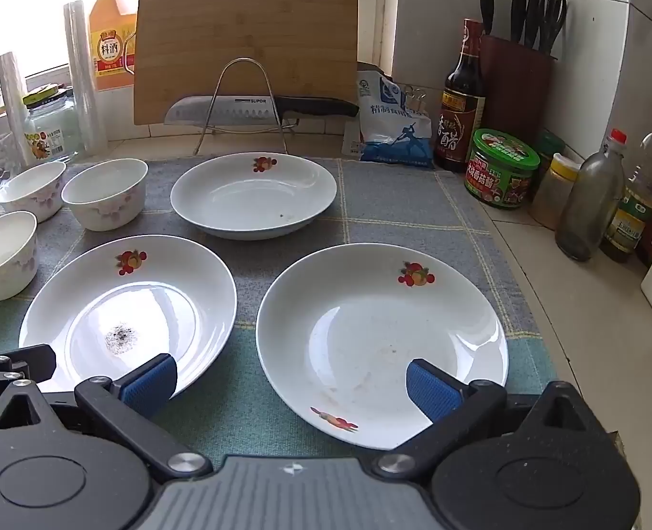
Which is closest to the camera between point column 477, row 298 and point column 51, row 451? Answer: point column 51, row 451
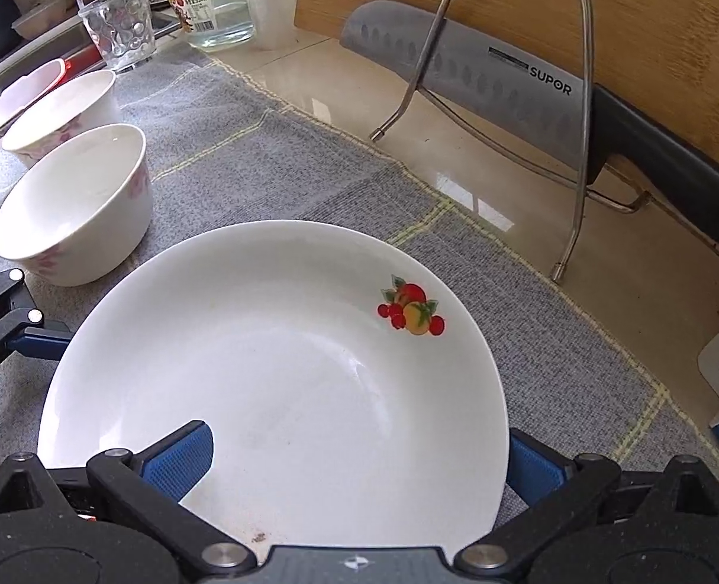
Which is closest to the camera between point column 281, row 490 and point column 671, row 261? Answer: point column 281, row 490
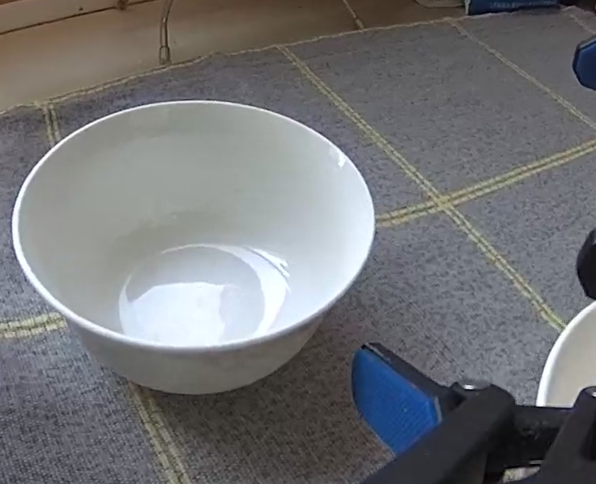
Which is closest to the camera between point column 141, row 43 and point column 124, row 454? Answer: point column 124, row 454
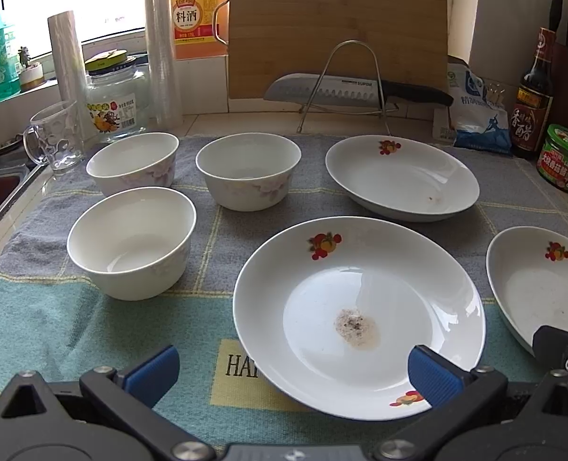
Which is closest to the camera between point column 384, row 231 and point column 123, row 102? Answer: point column 384, row 231
